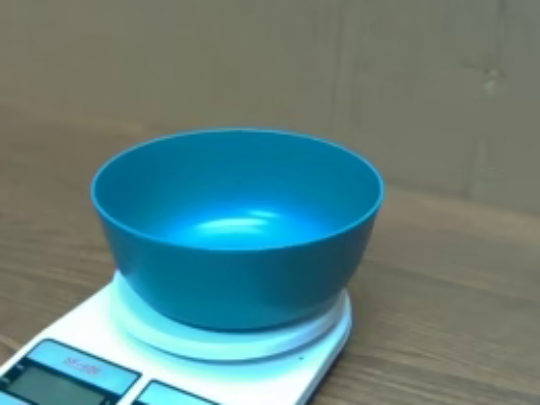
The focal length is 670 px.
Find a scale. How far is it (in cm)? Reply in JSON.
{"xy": [145, 403], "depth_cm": 33.8}
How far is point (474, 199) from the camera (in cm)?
64.2
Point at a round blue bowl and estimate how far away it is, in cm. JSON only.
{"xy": [236, 207], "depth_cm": 46.9}
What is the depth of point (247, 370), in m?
0.359
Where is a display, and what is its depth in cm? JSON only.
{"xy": [44, 387], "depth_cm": 34.6}
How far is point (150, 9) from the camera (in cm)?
73.4
